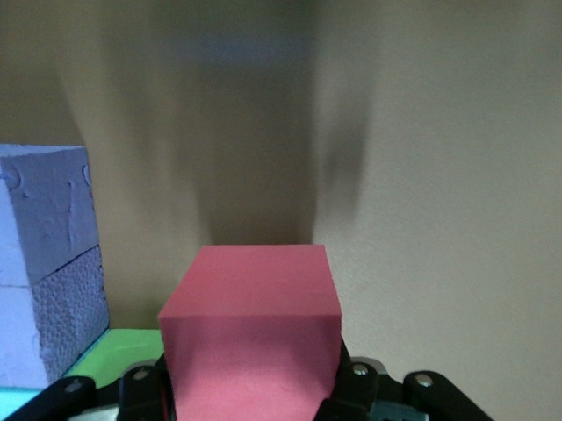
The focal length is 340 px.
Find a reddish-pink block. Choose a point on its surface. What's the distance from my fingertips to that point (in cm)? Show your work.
Where the fingertips would meet: pixel (260, 335), depth ≈ 16.4 cm
Reddish-pink block: pixel (250, 320), depth ≈ 10.6 cm
Forward = object depth − fingertip depth = 10.6 − 16.4 = -5.8 cm
Right of the fingertips ≈ 0.1 cm
Down from the fingertips ≈ -2.6 cm
Distance = √(forward² + right² + down²) = √((-5.8)² + 0.1² + (-2.6)²) = 6.4 cm
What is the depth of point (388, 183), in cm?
20.0
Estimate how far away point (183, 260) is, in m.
0.218
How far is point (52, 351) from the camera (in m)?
0.178
